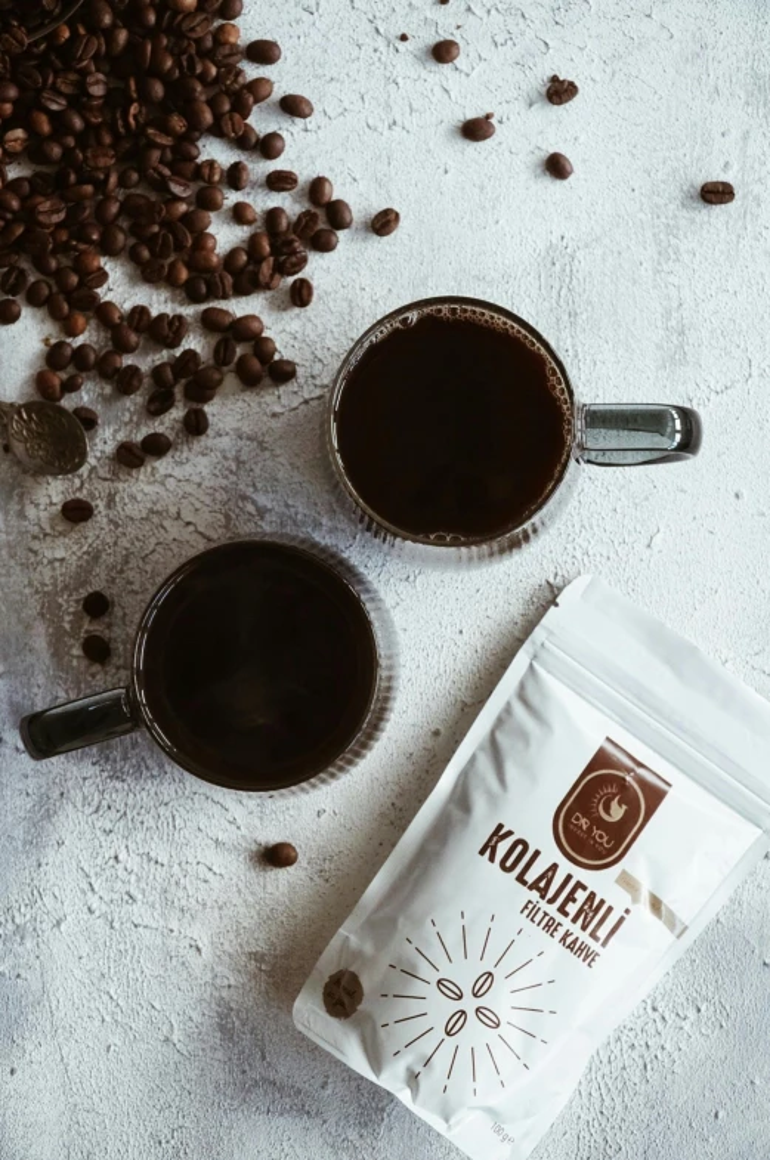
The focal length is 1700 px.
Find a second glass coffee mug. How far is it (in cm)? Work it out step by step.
Pixel: (475, 430)
Endpoints: (327, 421), (699, 442)
Apparent size = sqrt((699 - 327)**2 + (442 - 421)**2) = 373 px
Physical size ~ 12.4 cm
Distance from the camera = focal length * physical size / apparent size = 1700 * 12.4 / 373 = 56.5 cm
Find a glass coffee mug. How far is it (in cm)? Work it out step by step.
Pixel: (249, 670)
Endpoints: (24, 735), (390, 628)
Apparent size = sqrt((390 - 24)**2 + (735 - 628)**2) = 381 px
Physical size ~ 12.7 cm
Distance from the camera = focal length * physical size / apparent size = 1700 * 12.7 / 381 = 56.7 cm
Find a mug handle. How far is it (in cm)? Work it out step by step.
Pixel: (637, 433)
Endpoints: (578, 436), (702, 430)
Apparent size = sqrt((702 - 578)**2 + (436 - 430)**2) = 124 px
Physical size ~ 3.9 cm
Distance from the camera = focal length * physical size / apparent size = 1700 * 3.9 / 124 = 53.5 cm
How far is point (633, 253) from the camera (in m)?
0.613
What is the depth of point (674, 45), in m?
0.615
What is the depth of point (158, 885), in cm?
60.6
